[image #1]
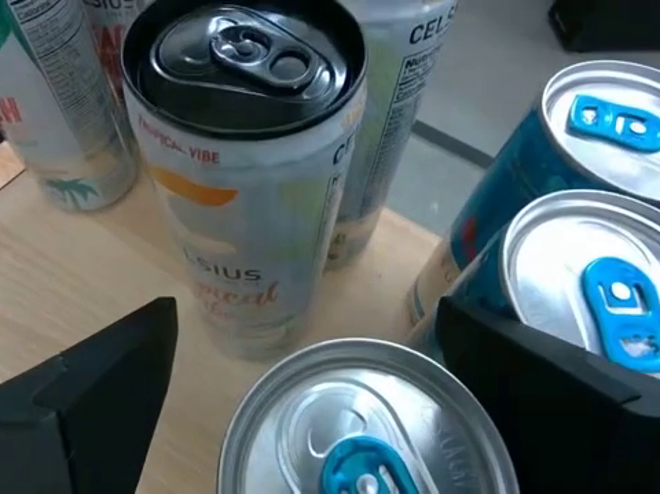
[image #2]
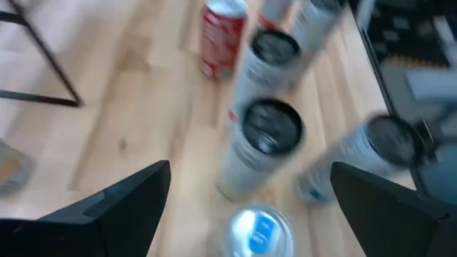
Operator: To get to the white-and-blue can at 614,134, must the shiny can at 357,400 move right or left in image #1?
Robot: Right
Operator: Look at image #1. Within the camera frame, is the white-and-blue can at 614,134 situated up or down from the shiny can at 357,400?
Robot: Up
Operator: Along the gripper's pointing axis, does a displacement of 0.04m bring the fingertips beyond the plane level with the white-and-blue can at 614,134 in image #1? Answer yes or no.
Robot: Yes
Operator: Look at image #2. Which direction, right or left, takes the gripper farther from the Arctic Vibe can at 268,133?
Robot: Left
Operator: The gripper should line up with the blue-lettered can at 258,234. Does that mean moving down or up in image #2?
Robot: Down
